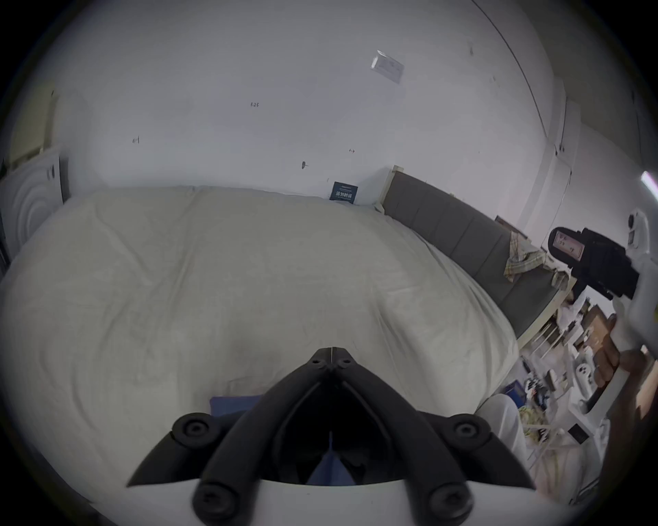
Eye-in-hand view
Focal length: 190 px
(1) Of the spot at pixel x=389, y=251 and the spot at pixel x=277, y=262, which is a longer way from the camera?
Solution: the spot at pixel x=389, y=251
(2) Need depth of the spot at pixel x=296, y=109 from the camera. I need it in centimeters. Round it.
Solution: roughly 81 cm
(3) what's the gap in depth from the spot at pixel x=349, y=287 to the spot at pixel x=490, y=285
I need it in centimeters. Round it.
Solution: roughly 11 cm
(4) Is the distance from the camera to the spot at pixel x=227, y=326 greater than the distance to the spot at pixel x=329, y=265?
Solution: no
(5) what is distance between the spot at pixel x=277, y=262 and the spot at pixel x=329, y=265
I need it in centimeters. Round it.
Solution: roughly 15 cm
